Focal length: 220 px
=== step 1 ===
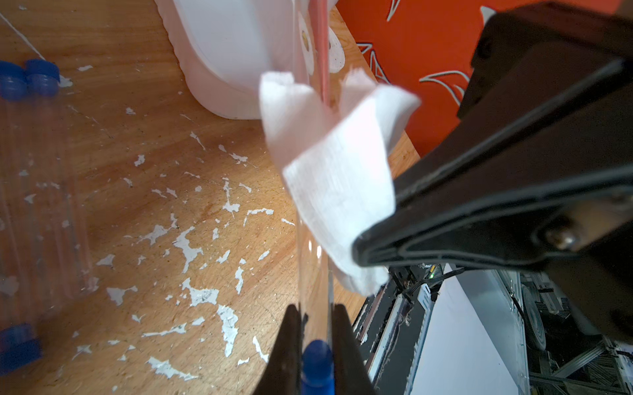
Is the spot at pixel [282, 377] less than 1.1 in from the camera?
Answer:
No
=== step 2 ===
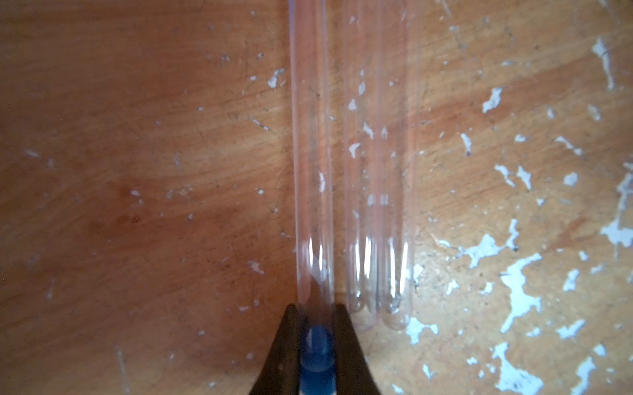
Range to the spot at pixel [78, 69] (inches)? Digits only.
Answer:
3.4
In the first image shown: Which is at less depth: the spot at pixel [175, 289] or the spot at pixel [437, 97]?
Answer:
spot at pixel [175, 289]
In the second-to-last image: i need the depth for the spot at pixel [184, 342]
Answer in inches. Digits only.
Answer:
6.8
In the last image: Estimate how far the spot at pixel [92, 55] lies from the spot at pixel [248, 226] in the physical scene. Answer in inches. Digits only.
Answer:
3.4
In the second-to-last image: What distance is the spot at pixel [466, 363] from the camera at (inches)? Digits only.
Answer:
16.6
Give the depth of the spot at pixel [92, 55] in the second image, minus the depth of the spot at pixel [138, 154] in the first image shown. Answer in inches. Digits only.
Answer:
-4.2
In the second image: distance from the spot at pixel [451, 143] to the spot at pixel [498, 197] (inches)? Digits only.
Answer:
1.2
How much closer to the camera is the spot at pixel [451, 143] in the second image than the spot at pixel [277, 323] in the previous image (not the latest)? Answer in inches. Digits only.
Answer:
5.0
